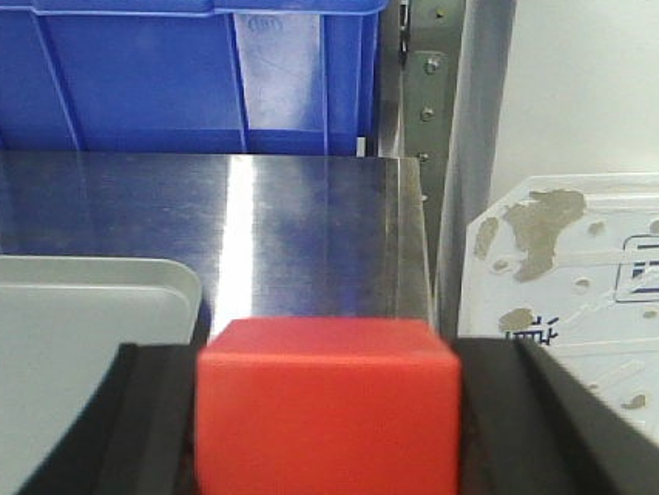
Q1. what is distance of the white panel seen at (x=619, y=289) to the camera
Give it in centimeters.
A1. approx. 94.8 cm

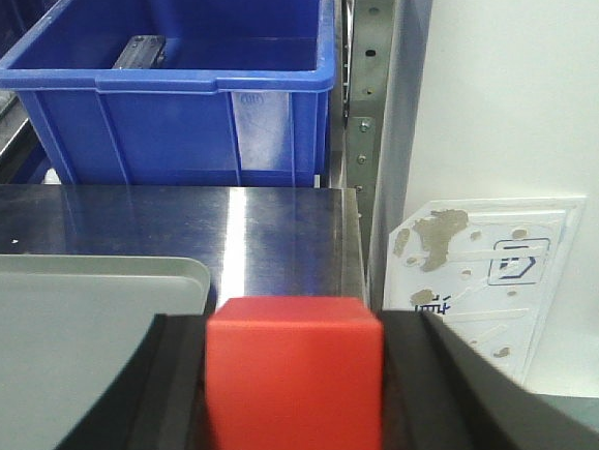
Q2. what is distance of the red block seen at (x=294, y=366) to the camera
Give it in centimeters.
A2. approx. 9.3 cm

